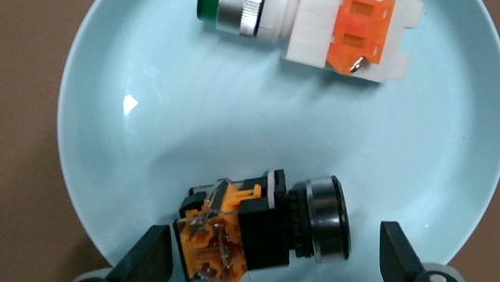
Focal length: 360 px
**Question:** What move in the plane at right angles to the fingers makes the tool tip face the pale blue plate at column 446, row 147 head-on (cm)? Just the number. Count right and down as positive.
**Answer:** [8.0, -3.6]

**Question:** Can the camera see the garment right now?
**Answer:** nope

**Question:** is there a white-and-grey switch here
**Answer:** yep

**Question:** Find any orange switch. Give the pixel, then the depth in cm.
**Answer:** column 265, row 233, 13.8 centimeters

